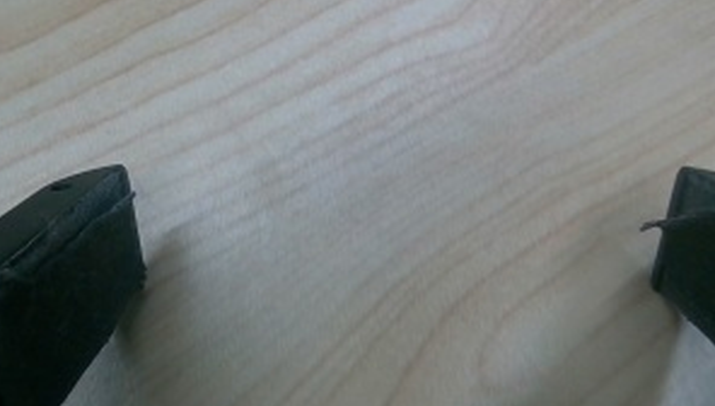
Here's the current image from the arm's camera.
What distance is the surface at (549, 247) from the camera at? 9.8 centimetres
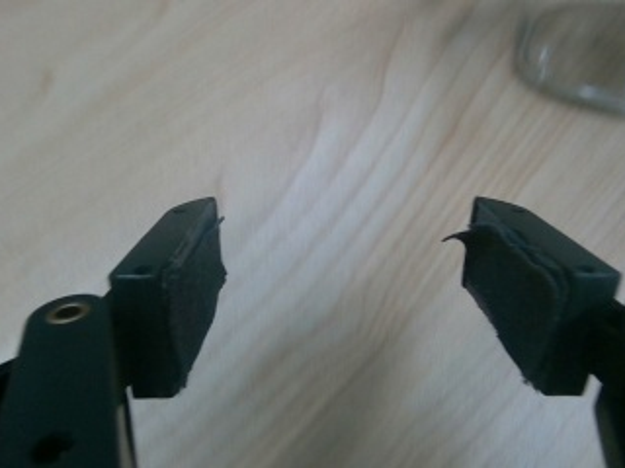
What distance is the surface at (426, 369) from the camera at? 12.6 centimetres
